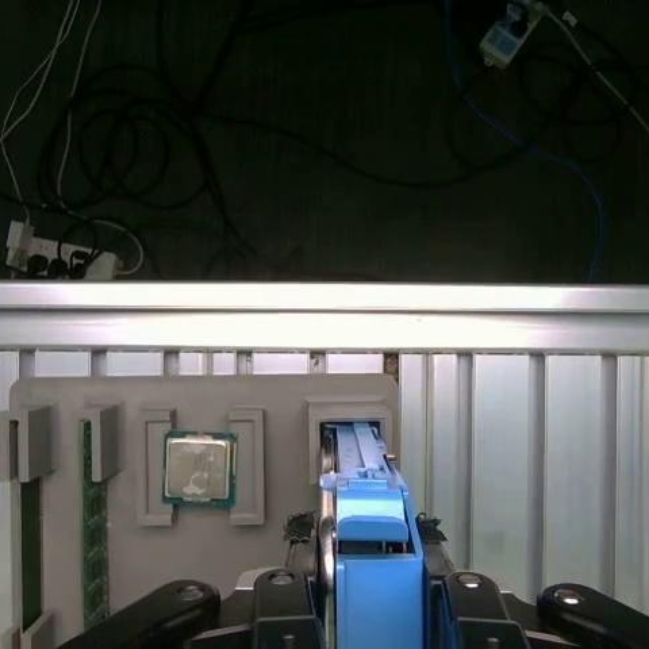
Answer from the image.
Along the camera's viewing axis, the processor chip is 26.9 centimetres out.
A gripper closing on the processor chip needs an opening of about 3.7 centimetres.
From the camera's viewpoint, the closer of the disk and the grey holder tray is the disk.
